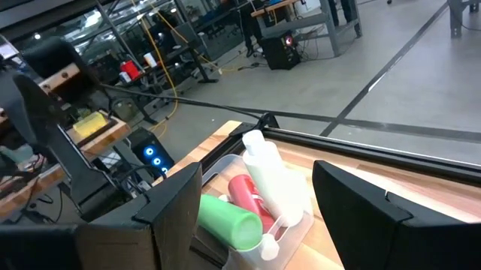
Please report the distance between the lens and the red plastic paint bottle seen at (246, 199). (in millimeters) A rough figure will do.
401 mm
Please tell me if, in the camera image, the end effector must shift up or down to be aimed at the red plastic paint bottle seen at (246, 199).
Down
